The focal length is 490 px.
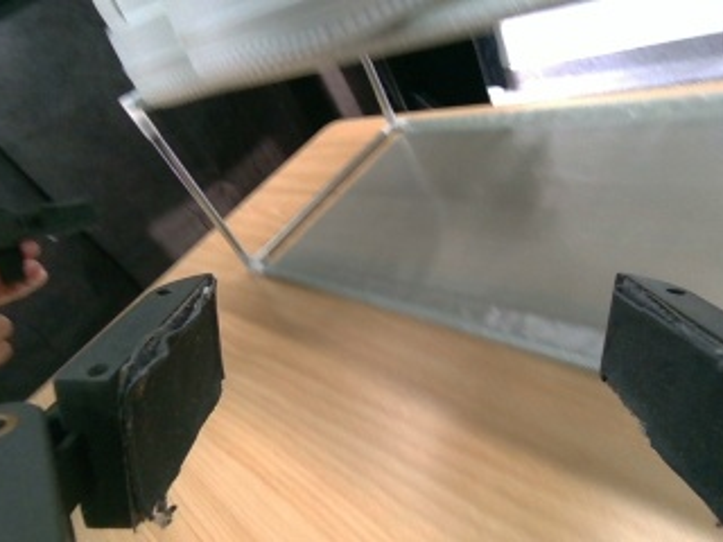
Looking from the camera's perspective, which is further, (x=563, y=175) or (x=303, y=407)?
(x=563, y=175)

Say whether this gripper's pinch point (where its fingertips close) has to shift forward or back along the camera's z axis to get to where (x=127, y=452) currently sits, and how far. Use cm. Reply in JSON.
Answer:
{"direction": "back", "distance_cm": 4.7}

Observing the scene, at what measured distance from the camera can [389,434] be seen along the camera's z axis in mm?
296

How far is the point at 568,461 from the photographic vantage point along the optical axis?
23.5 centimetres

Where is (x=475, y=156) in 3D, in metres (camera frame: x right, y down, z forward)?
(0.111, -0.111, 0.475)

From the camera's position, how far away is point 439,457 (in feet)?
0.88

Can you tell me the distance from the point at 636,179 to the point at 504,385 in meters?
0.19

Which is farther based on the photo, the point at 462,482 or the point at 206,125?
the point at 206,125

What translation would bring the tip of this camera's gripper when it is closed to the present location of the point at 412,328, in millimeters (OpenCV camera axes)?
(26, 35, 238)

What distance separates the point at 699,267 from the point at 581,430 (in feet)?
0.39

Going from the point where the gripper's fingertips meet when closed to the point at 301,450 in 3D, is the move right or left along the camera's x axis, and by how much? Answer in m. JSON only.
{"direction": "left", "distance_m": 0.049}

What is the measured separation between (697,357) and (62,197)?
53.89 inches

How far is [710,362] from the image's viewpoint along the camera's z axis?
0.07m

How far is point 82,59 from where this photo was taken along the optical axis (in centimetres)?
117.2

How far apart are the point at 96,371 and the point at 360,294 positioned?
0.34 metres

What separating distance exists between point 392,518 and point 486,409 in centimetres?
7.8

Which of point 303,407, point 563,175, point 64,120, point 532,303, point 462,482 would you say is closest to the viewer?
point 462,482

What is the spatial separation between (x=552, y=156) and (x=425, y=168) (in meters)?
0.13

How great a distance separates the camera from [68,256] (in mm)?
1216

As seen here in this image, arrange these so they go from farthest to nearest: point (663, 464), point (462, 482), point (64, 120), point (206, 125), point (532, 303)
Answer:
1. point (206, 125)
2. point (64, 120)
3. point (532, 303)
4. point (462, 482)
5. point (663, 464)

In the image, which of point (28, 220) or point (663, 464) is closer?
point (663, 464)

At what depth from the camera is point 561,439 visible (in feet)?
0.80

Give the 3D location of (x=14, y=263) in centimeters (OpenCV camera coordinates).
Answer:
(-23.4, -0.5, 33.3)

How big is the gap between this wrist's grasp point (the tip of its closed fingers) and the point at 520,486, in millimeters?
173

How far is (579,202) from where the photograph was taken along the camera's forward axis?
359mm

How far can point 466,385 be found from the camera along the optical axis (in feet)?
0.97

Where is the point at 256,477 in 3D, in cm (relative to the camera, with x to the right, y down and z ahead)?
(-6.8, 13.5, 32.0)
